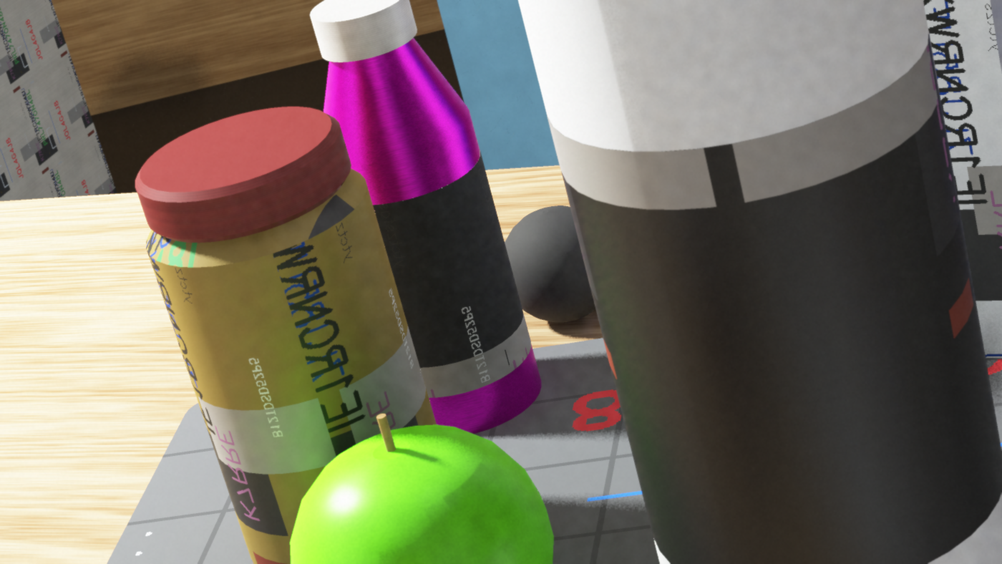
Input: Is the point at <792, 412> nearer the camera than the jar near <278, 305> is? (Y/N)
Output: Y
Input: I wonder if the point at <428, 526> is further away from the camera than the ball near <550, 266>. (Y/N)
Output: N
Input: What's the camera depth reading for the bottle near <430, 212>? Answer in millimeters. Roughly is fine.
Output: 698
